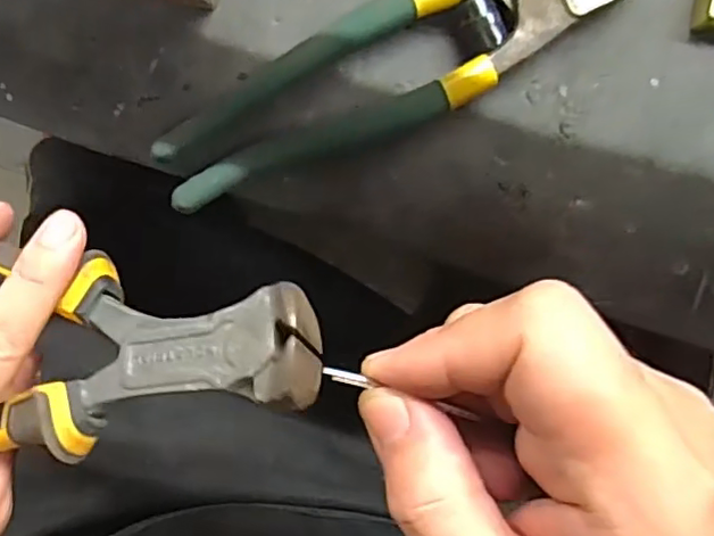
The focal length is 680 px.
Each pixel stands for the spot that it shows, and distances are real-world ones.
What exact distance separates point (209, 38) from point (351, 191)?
85 millimetres

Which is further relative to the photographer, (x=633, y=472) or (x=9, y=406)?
(x=9, y=406)

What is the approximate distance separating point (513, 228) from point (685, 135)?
73 millimetres

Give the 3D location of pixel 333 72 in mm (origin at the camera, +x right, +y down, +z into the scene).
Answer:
(-12, -78, 281)

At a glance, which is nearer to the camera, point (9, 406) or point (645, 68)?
point (9, 406)

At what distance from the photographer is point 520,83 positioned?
11.40 inches

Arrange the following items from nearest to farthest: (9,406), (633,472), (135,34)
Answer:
(633,472), (9,406), (135,34)

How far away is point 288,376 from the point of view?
0.199m

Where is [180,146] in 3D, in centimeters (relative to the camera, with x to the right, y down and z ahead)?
(-7.1, -4.8, 26.3)

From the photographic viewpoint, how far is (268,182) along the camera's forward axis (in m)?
0.277

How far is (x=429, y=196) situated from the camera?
0.925 feet

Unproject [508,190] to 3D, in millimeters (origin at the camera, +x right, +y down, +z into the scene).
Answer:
(57, -29, 286)

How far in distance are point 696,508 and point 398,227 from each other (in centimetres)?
15.5

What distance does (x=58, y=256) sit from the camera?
0.220 meters

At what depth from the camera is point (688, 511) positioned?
0.157 m

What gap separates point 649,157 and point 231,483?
254 mm

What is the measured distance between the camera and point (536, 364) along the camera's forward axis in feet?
0.526

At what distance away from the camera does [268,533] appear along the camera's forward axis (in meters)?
0.329

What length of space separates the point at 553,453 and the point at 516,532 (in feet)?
0.114

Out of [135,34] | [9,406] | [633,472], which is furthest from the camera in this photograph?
[135,34]

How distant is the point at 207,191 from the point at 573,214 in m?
0.144

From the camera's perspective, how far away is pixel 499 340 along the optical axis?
16.5 cm
